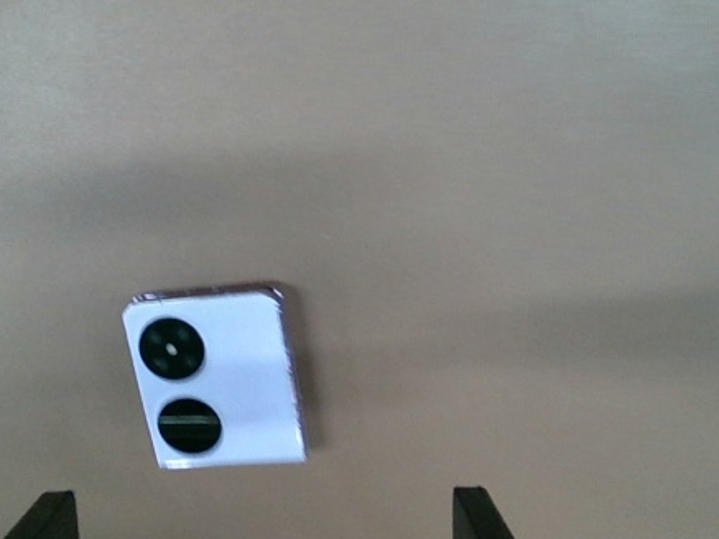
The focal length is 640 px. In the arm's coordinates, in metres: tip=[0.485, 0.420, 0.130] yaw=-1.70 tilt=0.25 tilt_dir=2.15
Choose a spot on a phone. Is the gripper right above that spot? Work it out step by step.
Phone: at (214, 373)
Spot straight below the gripper: (337, 321)
Offset right in the picture ≈ -0.053 m
Offset up in the picture ≈ -0.022 m
Picture right, in the arm's axes = (cos(yaw), sin(yaw)) = (cos(-1.70), sin(-1.70)) = (-0.129, -0.992)
Picture up, in the arm's axes = (-sin(yaw), cos(yaw)) = (0.992, -0.129)
Move = offset right · picture right + offset up · picture up = -0.053 · (-0.129, -0.992) + (-0.022) · (0.992, -0.129) = (-0.015, 0.055) m
Goal = tip + move = (0.485, 0.420) + (-0.015, 0.055) = (0.470, 0.475) m
Length of the move = √((-0.015)² + 0.055²) = 0.057 m
Lined up (within 0.02 m)? 0.057 ≥ 0.02, so no
